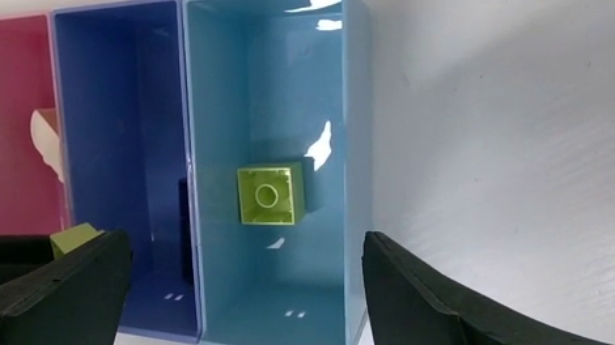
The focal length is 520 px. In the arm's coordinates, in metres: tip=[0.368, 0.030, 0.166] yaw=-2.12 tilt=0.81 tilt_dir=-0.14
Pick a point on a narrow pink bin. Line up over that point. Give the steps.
Narrow pink bin: pixel (0, 56)
Where the gripper would land: (358, 175)
Gap right in the picture ≈ -0.211 m
Gap up in the picture ≈ 0.067 m
Picture right, in the arm's axes = (cos(yaw), sin(yaw)) = (cos(-2.12), sin(-2.12)) = (-0.522, -0.853)
Picture up, in the arm's axes = (-sin(yaw), cos(yaw)) = (0.853, -0.522)
Move = gap right * picture right + gap up * picture up = -0.211 * (-0.522, -0.853) + 0.067 * (0.853, -0.522) = (0.167, 0.145) m
New position = tip + move = (0.368, 0.030) + (0.167, 0.145) = (0.535, 0.175) m
Distance to move = sqrt(0.167^2 + 0.145^2) = 0.221 m
Lined up before the move (within 0.02 m)? 0.221 >= 0.02, so no
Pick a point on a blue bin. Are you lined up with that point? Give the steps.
Blue bin: pixel (280, 82)
Where the gripper would land: (358, 175)
Gap right in the picture ≈ -0.045 m
Gap up in the picture ≈ 0.050 m
Picture right, in the arm's axes = (cos(yaw), sin(yaw)) = (cos(-2.12), sin(-2.12)) = (-0.522, -0.853)
Picture up, in the arm's axes = (-sin(yaw), cos(yaw)) = (0.853, -0.522)
Move = gap right * picture right + gap up * picture up = -0.045 * (-0.522, -0.853) + 0.050 * (0.853, -0.522) = (0.066, 0.012) m
New position = tip + move = (0.368, 0.030) + (0.066, 0.012) = (0.434, 0.042) m
Distance to move = sqrt(0.066^2 + 0.012^2) = 0.067 m
Lined up (within 0.02 m)? 0.067 >= 0.02, so no
